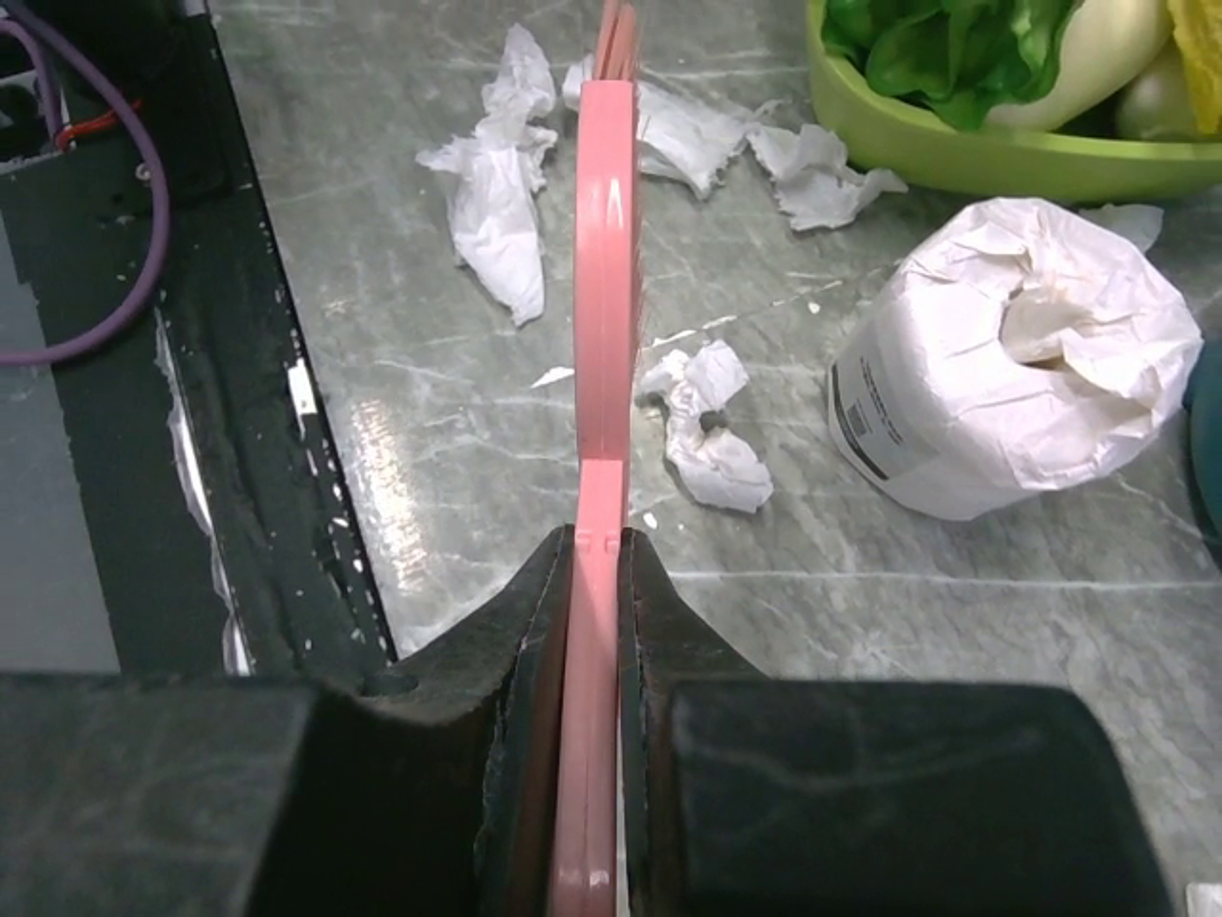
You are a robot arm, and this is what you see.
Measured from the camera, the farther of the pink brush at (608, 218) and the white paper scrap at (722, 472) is the white paper scrap.
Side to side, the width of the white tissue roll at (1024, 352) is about 13.9 cm.
